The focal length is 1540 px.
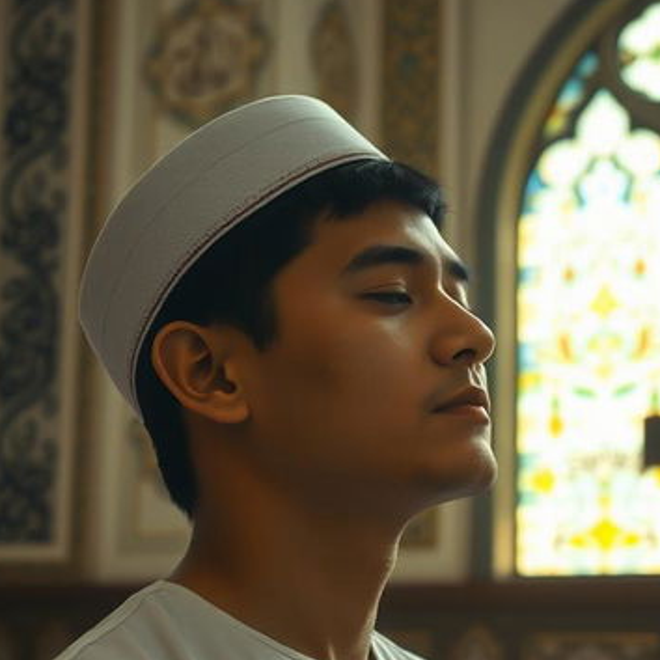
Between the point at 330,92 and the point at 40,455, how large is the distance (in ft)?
7.40

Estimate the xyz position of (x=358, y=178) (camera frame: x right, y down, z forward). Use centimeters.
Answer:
(2, -11, 107)

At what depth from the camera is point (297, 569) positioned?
41.2 inches

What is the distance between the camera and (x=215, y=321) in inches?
42.4

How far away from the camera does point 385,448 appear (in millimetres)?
1035

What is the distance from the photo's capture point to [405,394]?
3.41ft

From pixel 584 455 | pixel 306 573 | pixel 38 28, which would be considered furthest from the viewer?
pixel 38 28

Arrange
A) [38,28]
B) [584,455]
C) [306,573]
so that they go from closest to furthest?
[306,573] → [584,455] → [38,28]

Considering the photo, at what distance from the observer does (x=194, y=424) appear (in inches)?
43.6

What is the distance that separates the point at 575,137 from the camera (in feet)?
23.2

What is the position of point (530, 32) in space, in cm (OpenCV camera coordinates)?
(92, -136, 711)

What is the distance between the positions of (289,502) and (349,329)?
13cm

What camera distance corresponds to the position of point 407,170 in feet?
3.62

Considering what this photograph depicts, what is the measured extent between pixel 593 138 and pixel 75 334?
266 cm

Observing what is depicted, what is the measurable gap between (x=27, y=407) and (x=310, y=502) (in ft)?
22.3

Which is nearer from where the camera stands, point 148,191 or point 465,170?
point 148,191

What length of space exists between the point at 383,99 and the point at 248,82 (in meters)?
0.63

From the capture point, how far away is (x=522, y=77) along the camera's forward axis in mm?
7088

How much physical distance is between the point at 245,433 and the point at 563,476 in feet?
19.0

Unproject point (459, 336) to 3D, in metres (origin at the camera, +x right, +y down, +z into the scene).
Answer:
(0.09, 0.00, 1.05)

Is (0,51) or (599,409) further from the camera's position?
(0,51)

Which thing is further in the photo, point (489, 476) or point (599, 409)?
point (599, 409)

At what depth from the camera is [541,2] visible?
23.4 ft
